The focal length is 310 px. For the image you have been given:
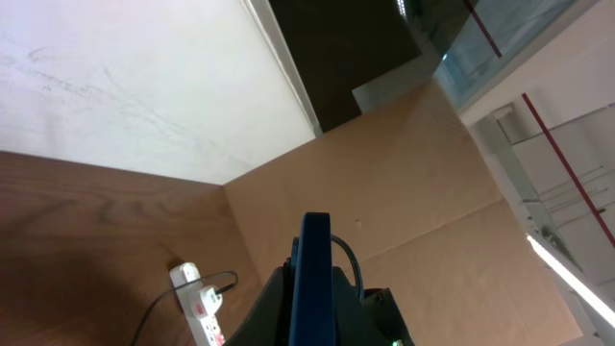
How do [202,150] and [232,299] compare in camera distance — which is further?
[232,299]

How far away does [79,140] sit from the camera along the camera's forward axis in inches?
17.33

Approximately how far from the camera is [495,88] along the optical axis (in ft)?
7.676

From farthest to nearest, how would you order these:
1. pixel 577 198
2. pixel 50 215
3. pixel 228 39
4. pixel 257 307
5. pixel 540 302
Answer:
pixel 577 198 > pixel 540 302 > pixel 50 215 > pixel 228 39 > pixel 257 307

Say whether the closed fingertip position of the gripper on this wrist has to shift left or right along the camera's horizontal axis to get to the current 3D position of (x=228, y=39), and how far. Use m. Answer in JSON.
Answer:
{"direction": "left", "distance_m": 0.099}

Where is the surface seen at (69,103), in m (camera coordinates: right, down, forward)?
(-0.281, -0.082, 0.360)

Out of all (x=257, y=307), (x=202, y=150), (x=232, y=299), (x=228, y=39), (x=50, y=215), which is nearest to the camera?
(x=257, y=307)

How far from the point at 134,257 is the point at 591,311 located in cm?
363.5

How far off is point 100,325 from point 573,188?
130.97 inches

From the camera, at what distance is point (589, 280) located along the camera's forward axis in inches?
100.10

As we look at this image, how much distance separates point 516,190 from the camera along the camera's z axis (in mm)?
2984

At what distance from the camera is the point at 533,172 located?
2.703 metres

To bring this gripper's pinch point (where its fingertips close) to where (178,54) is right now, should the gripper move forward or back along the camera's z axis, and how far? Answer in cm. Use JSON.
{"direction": "forward", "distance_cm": 26.9}

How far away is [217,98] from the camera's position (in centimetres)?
49.9

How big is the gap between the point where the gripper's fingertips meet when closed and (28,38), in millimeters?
331

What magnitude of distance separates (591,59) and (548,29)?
933 millimetres

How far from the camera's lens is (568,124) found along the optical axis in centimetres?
260.2

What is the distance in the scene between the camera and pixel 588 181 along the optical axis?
2.523 meters

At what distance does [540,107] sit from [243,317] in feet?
9.722

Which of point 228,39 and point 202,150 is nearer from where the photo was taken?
point 228,39

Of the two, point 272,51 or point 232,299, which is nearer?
point 272,51

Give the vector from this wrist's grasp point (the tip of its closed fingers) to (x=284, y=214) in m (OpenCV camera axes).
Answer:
(-0.079, 0.097, 0.897)

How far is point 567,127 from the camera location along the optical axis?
101.94 inches

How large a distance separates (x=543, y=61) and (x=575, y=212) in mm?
1467

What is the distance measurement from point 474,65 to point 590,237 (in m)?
1.794

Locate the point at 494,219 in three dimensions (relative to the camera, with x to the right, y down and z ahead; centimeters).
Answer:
(51.7, 13.0, 87.0)

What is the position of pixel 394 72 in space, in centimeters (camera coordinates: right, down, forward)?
(27.2, -32.5, 100.4)
